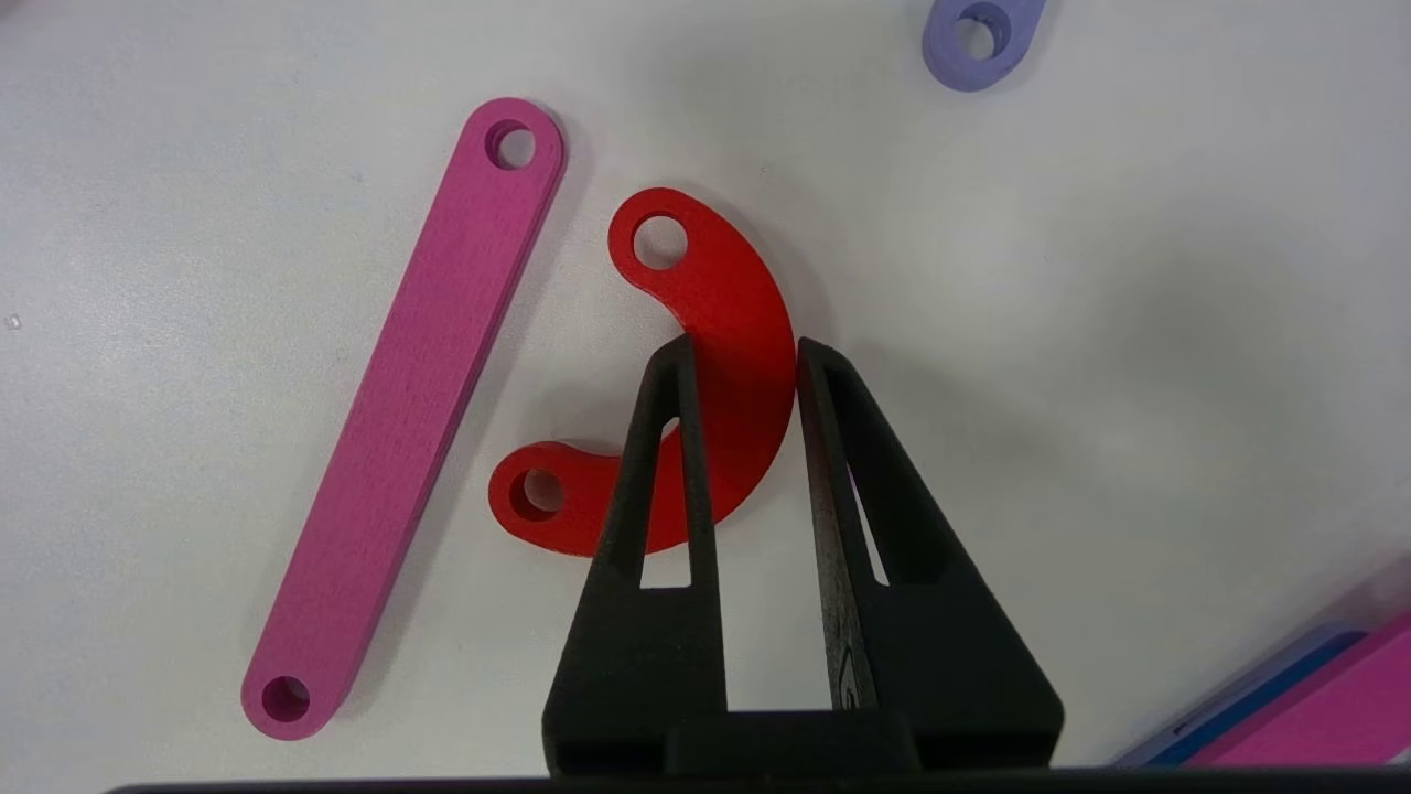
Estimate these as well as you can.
**Question:** Can I get the width of the pink strip @ (492, 196)?
**Answer:** I'd say 0.019 meters.

**Question:** What is the true 3D distance from the red C-shaped curve @ (718, 290) to the pink strip @ (492, 196)?
**Answer:** approx 0.044 meters

**Question:** The pink strip @ (492, 196) — real length?
**Answer:** Best guess, 0.127 meters.

